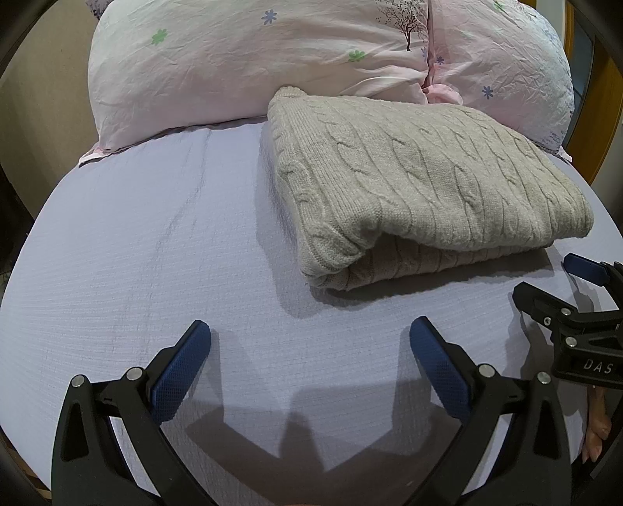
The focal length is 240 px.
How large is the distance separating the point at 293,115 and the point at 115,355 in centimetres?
17.5

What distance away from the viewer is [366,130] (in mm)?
110

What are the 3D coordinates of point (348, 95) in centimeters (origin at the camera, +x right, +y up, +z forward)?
(5.2, 20.8, 25.4)

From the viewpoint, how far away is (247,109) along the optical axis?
0.810ft

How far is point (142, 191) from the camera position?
6.89 inches

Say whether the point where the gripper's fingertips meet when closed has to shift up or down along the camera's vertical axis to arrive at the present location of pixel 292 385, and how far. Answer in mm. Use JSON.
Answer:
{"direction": "down", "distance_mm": 20}

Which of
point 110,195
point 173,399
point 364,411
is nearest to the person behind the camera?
point 173,399

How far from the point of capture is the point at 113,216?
15.8cm

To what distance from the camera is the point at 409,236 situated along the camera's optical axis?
0.09m

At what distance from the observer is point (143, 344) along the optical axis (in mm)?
98

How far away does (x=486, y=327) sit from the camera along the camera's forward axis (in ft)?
0.34

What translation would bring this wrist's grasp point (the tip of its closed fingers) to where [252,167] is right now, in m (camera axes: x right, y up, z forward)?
(-0.046, 0.109, 0.056)

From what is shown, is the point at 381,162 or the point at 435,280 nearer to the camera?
the point at 381,162

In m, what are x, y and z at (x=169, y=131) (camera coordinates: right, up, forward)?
(-0.187, 0.170, 0.251)

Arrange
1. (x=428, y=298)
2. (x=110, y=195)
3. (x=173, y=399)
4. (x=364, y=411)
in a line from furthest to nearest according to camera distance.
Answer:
(x=110, y=195) > (x=428, y=298) > (x=364, y=411) > (x=173, y=399)

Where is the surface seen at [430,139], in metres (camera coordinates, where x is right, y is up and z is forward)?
(0.068, 0.066, 0.110)

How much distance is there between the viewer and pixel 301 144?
0.352 ft

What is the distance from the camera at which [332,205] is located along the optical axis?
0.09 meters

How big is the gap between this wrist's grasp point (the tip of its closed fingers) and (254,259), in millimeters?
45

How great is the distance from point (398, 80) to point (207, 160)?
254mm

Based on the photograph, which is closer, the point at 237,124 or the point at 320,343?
the point at 320,343

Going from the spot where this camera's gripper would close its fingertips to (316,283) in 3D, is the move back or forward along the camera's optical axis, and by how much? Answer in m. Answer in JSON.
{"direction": "back", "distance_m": 0.024}

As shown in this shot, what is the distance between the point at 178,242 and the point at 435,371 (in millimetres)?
157

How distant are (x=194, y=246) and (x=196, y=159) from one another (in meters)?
0.11

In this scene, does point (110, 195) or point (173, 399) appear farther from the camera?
point (110, 195)

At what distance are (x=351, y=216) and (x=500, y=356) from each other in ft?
0.38

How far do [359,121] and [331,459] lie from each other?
166 millimetres
